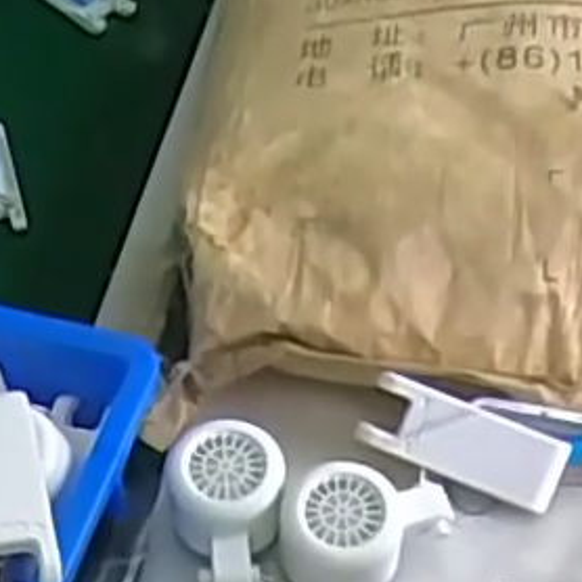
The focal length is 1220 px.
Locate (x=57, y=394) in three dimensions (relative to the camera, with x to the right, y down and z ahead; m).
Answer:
(-0.125, 0.055, 0.644)

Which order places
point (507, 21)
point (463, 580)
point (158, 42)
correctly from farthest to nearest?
point (158, 42)
point (507, 21)
point (463, 580)

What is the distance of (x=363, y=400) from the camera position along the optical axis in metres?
0.645

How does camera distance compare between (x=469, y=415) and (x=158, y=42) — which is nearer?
(x=469, y=415)

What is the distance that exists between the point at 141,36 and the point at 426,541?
0.510 meters

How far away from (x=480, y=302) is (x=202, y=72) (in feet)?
0.960

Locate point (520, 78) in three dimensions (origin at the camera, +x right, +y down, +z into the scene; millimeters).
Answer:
(122, -113, 671)

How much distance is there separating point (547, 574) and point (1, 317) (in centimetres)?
30.7

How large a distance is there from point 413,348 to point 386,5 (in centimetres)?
21.6

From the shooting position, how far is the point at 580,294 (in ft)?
2.049

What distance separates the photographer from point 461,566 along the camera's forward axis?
1.966 feet

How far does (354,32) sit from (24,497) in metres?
0.340

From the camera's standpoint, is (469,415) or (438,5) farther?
(438,5)

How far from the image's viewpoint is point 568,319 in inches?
24.69

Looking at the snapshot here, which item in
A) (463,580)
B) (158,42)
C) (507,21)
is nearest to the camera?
(463,580)

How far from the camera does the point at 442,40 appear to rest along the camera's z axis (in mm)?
697

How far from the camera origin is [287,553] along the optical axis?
592mm

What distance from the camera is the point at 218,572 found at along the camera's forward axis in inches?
22.63

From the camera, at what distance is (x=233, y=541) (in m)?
0.575

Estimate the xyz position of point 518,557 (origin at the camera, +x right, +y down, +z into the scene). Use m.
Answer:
(0.113, 0.133, 0.606)

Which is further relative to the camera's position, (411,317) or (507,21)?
(507,21)

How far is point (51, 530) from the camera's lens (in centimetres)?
53.3

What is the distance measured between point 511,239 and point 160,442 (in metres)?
0.212
